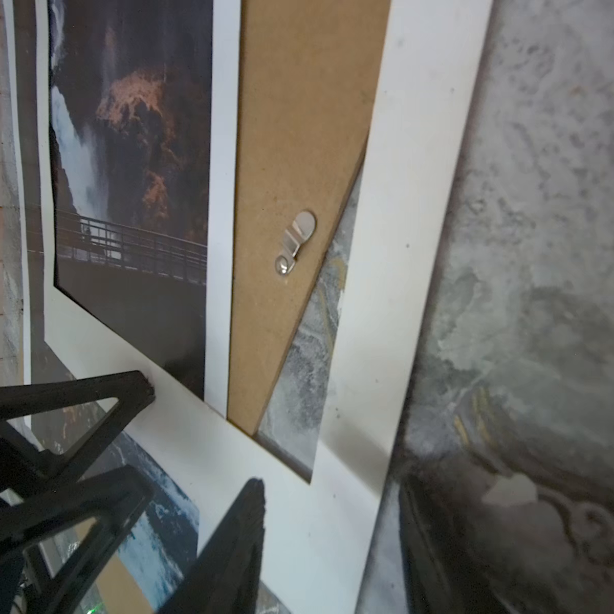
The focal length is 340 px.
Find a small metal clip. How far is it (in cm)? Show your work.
Pixel: (298, 233)
Endpoints: (276, 270), (310, 212)
Apparent span = √((310 − 276)² + (270 − 212)²) = 67 px
True span ≈ 2.2 cm
Distance from the camera = focal length × true span / apparent span = 340 × 2.2 / 67 = 11.2 cm
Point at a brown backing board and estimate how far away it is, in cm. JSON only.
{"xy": [311, 45], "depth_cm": 10.2}
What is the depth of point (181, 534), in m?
0.174
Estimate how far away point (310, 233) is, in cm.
10.9
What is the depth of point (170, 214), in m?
0.153
